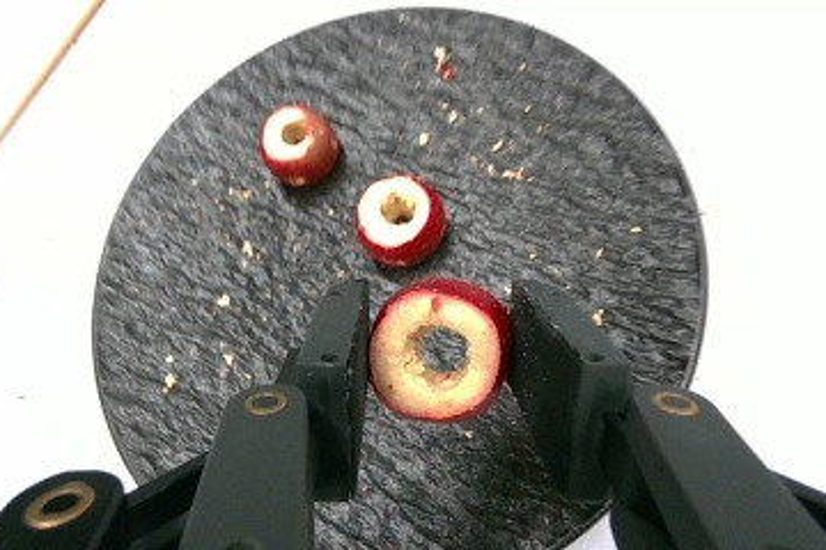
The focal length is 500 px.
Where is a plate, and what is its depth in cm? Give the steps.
Location: (602, 207)
Edge pixels: (98, 276), (683, 169)
Span in the image = √((683 − 98)² + (276 − 169)²) = 595 px
Real span ≈ 20.9 cm
Depth = focal length × real span ÷ span in the image = 500 × 20.9 ÷ 595 = 17.6 cm
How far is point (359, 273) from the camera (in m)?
0.182
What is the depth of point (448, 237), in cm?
17.8
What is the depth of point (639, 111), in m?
0.162
